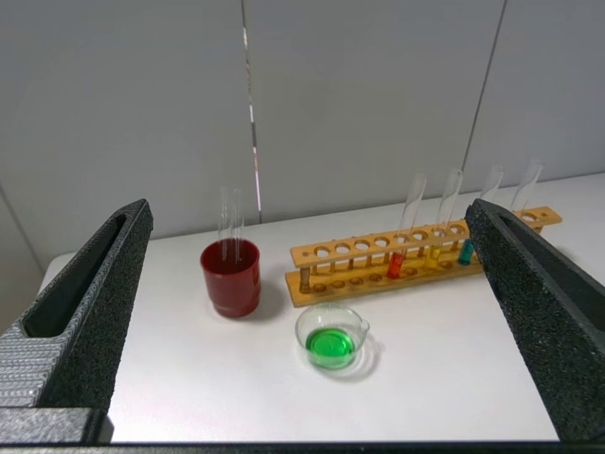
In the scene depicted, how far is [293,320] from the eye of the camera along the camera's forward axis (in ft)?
1.883

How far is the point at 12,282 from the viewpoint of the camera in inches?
28.70

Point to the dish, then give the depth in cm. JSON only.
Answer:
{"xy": [301, 325], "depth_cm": 56.1}

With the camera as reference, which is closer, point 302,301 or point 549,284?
point 549,284

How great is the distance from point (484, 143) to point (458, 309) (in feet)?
1.131

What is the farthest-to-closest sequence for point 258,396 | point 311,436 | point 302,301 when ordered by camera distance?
point 302,301 → point 258,396 → point 311,436

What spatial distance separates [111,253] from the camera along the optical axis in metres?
0.094

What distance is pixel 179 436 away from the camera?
0.444m

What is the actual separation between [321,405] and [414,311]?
19.5cm

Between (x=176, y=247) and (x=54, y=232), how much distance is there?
217 millimetres

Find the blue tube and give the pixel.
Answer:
(467, 251)

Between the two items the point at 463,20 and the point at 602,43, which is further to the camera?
the point at 602,43

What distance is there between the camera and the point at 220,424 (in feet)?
1.492

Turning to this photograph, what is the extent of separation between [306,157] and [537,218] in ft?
1.198

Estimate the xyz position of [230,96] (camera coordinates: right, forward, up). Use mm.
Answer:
(-111, 619, 200)

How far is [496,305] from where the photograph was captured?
0.590 meters

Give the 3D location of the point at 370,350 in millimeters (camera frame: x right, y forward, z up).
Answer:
(88, 533, -159)

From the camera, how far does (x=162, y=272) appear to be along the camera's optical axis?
653 millimetres

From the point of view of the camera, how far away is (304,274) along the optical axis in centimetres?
59.0
